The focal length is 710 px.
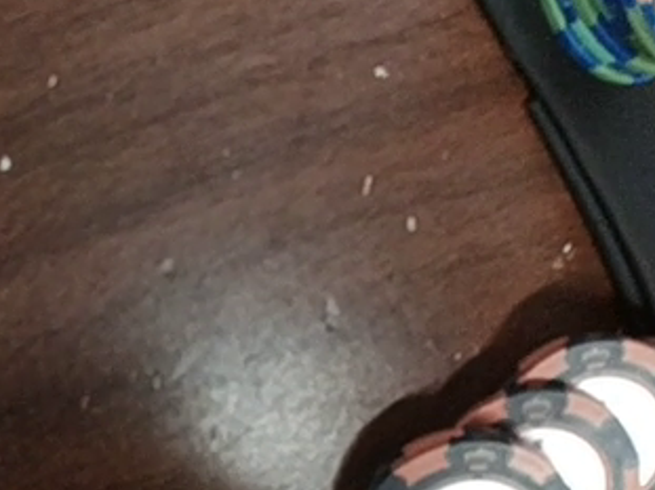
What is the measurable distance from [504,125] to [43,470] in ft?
0.320

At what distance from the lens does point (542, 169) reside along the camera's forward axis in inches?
5.10

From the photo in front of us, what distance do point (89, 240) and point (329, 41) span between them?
50 millimetres

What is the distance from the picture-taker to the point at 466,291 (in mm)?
123

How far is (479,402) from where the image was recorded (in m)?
0.125

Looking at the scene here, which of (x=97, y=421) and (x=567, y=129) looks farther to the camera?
(x=567, y=129)

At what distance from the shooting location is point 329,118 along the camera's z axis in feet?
0.370

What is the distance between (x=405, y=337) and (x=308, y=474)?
0.028 m

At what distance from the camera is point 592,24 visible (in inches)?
4.77

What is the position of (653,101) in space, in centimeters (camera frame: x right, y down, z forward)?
(6.9, -3.0, 13.7)

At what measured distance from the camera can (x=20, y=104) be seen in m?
0.094

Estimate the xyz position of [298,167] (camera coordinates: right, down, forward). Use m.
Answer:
(-0.005, -0.012, 0.111)

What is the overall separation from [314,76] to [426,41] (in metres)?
0.022

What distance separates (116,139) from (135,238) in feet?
0.049

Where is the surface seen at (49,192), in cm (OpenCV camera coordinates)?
(-4.0, -0.8, 9.6)

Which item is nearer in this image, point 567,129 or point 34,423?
point 34,423

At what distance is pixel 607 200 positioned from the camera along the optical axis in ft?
0.422

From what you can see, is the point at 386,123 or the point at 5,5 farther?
the point at 386,123

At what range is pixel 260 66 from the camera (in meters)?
0.108

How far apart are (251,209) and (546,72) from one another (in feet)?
0.202

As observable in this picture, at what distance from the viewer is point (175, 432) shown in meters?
0.104
